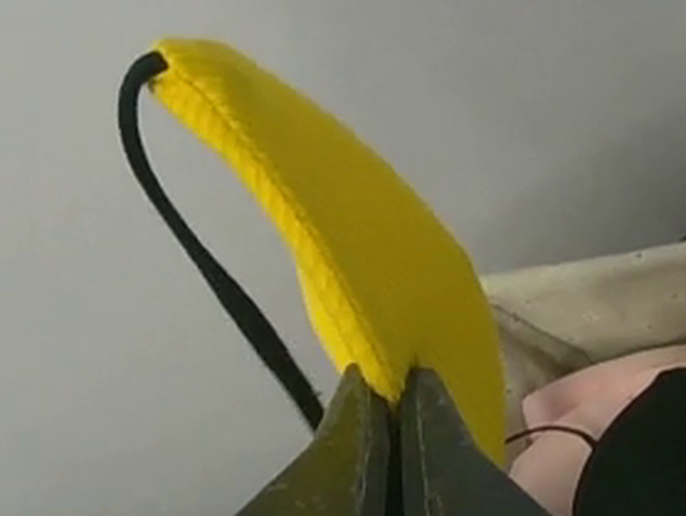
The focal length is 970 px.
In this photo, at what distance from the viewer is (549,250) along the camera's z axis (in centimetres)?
62.2

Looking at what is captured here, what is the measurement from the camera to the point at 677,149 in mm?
580

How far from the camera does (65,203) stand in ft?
1.665

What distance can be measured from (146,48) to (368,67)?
0.357 ft

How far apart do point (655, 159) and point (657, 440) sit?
242mm

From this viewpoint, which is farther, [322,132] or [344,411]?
[322,132]

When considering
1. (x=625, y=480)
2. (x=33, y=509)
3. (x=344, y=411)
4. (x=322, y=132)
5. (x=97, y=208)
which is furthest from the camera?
(x=33, y=509)

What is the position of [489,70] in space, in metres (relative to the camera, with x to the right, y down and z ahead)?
(0.077, -0.098, 0.504)

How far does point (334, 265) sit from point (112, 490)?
24.69 inches

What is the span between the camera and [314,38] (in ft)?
1.531

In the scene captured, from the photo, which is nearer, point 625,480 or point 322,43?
point 625,480

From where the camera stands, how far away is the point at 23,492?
689mm

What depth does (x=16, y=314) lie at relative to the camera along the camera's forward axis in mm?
559

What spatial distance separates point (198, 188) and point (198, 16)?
0.106 metres

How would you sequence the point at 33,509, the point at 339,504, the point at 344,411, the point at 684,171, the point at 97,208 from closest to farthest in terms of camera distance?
1. the point at 339,504
2. the point at 344,411
3. the point at 97,208
4. the point at 684,171
5. the point at 33,509

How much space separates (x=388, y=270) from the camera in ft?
0.459

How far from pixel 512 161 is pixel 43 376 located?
0.312 meters

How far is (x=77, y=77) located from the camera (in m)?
0.454

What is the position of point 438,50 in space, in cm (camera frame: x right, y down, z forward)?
(4.8, -10.5, 48.7)

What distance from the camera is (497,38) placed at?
490 mm

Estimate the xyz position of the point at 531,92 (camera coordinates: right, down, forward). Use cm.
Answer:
(10.3, -9.0, 52.2)

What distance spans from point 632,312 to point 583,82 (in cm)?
13.0

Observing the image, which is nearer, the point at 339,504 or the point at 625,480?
the point at 339,504
